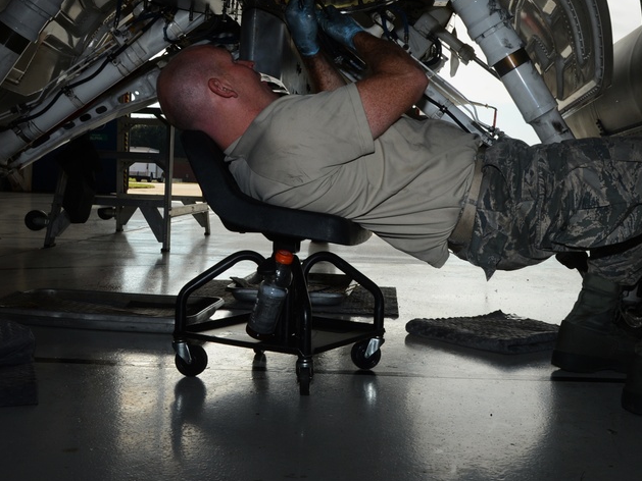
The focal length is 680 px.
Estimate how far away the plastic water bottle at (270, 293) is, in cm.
184.0
